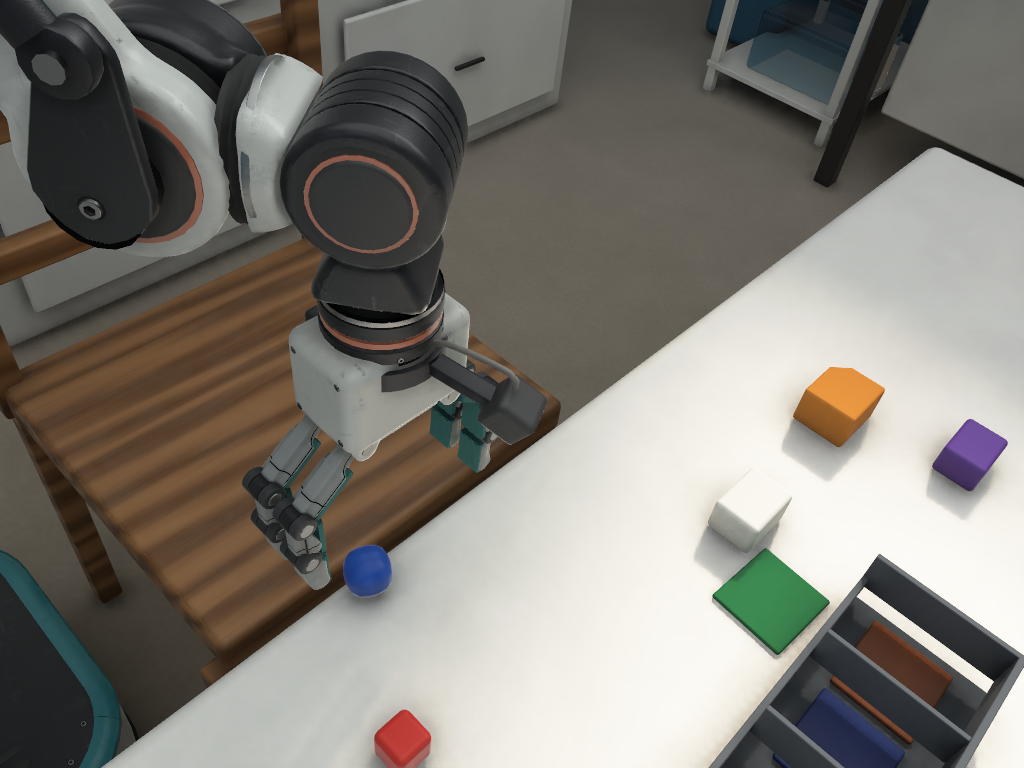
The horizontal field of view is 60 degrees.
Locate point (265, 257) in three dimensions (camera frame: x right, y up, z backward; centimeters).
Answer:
(-35.1, 18.0, -125.6)

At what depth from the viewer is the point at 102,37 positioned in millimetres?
298

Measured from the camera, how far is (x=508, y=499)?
27.78 inches

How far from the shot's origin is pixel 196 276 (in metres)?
1.963

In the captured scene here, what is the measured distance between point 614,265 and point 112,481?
141.3 centimetres

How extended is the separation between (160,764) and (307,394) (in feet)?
0.873

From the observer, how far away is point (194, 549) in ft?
3.015

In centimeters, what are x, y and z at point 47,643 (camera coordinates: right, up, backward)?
(-60.3, -33.7, -114.4)

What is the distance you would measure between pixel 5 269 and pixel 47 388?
5.90 inches

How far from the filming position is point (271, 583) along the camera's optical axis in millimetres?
900

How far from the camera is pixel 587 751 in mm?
572

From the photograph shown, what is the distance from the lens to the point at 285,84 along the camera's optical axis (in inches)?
14.54

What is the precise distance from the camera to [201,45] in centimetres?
36.2

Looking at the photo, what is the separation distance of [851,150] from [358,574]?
2.461 metres

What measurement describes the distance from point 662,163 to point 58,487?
1.823 metres

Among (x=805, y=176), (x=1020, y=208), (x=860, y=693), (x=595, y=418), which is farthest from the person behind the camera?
(x=805, y=176)

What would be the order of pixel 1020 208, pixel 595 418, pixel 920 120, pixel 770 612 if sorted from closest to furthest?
pixel 770 612 < pixel 595 418 < pixel 1020 208 < pixel 920 120

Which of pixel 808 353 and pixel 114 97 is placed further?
pixel 808 353

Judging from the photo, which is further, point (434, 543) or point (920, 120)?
point (920, 120)

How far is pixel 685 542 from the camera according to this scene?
69.3 cm

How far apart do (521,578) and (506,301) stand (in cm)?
139.1

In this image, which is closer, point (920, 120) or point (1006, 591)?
point (1006, 591)

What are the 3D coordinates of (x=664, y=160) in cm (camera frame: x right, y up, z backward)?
(43.2, 63.3, -249.5)
